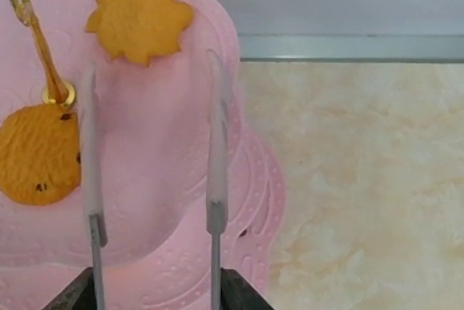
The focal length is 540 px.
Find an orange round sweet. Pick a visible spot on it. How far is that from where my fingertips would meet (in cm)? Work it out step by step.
Where the fingertips would meet: at (162, 278), depth ~ 14.9 cm
Orange round sweet: at (32, 155), depth ~ 21.4 cm
Forward = object depth - fingertip depth = 21.4 - 14.9 = 6.5 cm
Right of the fingertips ~ -5.4 cm
Down from the fingertips ~ -4.0 cm
Distance = sqrt(forward**2 + right**2 + down**2) = sqrt(6.5**2 + (-5.4)**2 + (-4.0)**2) = 9.3 cm
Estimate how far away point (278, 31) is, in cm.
46.2
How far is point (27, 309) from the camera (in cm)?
29.6
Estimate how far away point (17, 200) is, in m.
0.214
